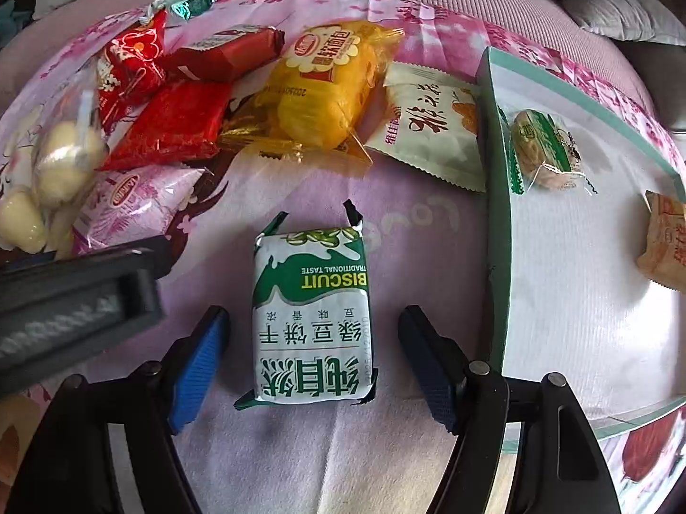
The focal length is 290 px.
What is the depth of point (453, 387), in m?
0.062
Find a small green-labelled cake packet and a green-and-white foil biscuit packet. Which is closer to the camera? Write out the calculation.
Small green-labelled cake packet: pixel (540, 149), depth: about 11.6 cm
Green-and-white foil biscuit packet: pixel (313, 314), depth: about 9.4 cm
Comparison: 9.4 < 11.6
Closer to the camera: green-and-white foil biscuit packet
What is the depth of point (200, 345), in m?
0.084
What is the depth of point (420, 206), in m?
0.133
